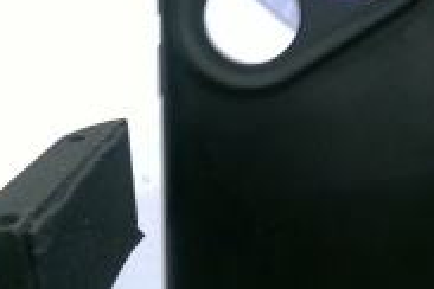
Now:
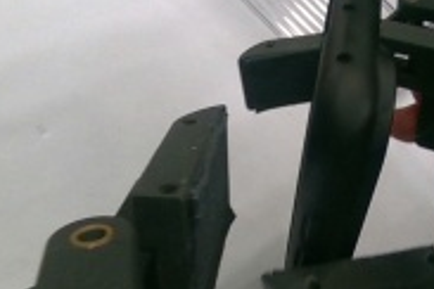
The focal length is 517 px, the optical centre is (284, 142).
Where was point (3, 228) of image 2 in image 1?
hidden
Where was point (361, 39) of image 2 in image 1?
moved
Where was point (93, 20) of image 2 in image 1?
hidden
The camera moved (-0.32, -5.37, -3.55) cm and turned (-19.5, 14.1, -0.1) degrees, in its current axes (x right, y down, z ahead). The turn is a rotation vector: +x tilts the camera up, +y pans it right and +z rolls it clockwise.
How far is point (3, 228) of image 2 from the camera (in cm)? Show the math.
In image 1: hidden, so can't triangulate
Estimated depth ~ 20.6 cm
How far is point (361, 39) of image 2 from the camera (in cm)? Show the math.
In image 1: it moved, so can't triangulate
Estimated depth ~ 10.8 cm
